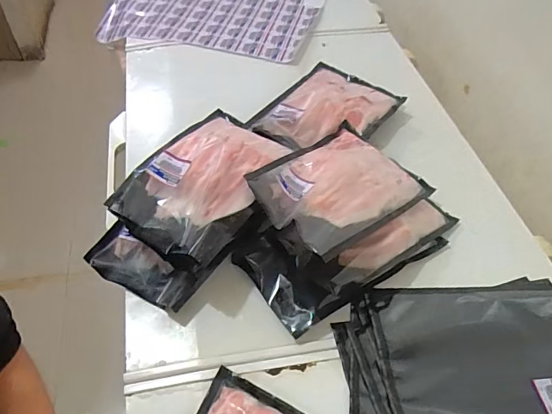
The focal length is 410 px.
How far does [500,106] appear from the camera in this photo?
0.889 metres

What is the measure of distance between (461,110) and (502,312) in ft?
1.684

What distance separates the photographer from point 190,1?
1075mm

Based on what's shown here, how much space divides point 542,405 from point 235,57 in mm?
829

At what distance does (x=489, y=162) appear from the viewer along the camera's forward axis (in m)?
0.895

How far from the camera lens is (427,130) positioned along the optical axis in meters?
0.863

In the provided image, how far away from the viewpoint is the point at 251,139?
65.4 cm

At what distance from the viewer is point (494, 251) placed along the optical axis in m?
0.683

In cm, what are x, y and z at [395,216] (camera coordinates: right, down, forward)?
(17.3, 1.4, 62.9)

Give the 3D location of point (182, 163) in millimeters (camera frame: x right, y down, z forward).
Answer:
(-139, -64, 600)

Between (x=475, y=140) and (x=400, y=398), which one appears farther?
(x=475, y=140)

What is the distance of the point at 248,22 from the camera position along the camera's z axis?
1048 mm

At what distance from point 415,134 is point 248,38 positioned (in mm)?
449

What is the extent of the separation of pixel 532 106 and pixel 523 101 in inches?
1.25

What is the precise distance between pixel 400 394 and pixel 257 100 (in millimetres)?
645

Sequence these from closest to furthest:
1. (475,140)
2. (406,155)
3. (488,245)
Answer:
1. (488,245)
2. (406,155)
3. (475,140)

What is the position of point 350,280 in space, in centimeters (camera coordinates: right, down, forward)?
(9.5, 9.7, 55.2)

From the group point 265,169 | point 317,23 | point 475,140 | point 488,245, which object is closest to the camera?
point 265,169

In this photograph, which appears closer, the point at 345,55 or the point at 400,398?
the point at 400,398

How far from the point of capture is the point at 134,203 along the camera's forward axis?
564mm

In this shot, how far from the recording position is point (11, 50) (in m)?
2.256

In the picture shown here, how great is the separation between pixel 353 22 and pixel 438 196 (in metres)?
0.539

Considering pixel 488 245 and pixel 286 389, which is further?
pixel 488 245
